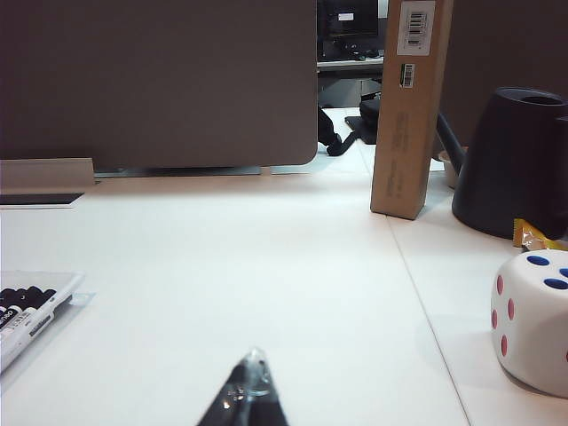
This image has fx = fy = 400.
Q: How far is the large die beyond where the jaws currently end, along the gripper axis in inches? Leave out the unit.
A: 5.9
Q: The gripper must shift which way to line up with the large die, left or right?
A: right
